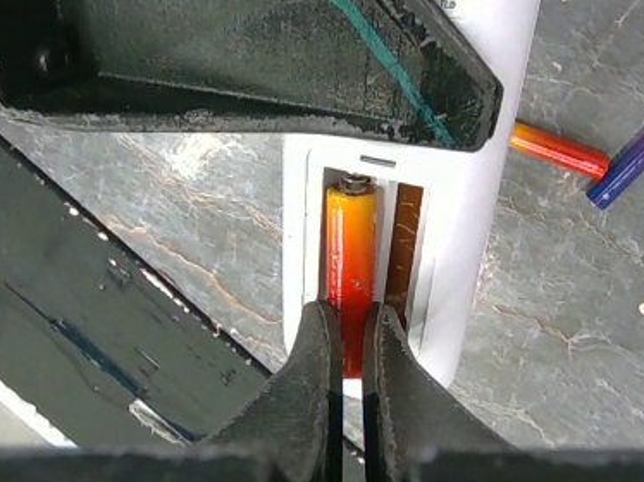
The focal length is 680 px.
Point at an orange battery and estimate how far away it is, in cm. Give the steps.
Pixel: (350, 200)
Edges: (326, 277), (374, 277)
Size in the image = 374 - 326 = 48 px
Physical size ≈ 1.0 cm
Distance = focal length · physical size / size in the image = 680 · 1.0 / 48 = 14.2 cm
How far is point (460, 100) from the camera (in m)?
0.11
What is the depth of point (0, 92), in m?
0.11
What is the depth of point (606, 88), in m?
0.27
